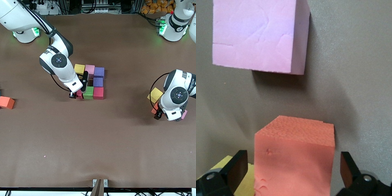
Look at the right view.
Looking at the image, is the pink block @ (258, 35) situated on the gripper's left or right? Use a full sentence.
Relative to the end effector, the pink block @ (258, 35) falls on the left.
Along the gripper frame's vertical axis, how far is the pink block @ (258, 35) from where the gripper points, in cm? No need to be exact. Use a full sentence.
The up/down move of the end effector in its own frame that lines it up with the pink block @ (258, 35) is 11 centimetres up.
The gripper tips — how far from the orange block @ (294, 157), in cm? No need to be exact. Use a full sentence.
Measured from the fingertips, the orange block @ (294, 157) is 5 centimetres away.
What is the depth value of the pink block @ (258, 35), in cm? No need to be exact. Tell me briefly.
The camera depth at the pink block @ (258, 35) is 11 centimetres.
